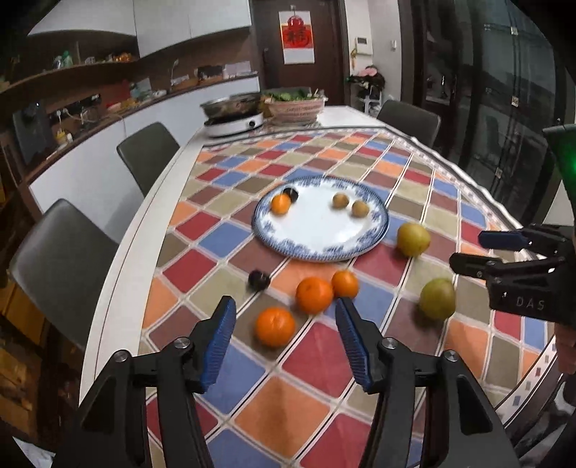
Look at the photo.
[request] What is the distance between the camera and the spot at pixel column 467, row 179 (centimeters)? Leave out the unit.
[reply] 43.7
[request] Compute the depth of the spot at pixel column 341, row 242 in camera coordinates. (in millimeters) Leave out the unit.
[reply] 306
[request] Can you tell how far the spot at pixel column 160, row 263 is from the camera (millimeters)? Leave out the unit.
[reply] 315
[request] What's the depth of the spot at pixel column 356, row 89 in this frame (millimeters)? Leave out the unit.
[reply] 1817
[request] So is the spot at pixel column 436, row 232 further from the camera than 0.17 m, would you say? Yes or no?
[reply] Yes
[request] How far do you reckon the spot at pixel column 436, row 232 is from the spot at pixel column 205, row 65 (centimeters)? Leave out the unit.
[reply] 229.5
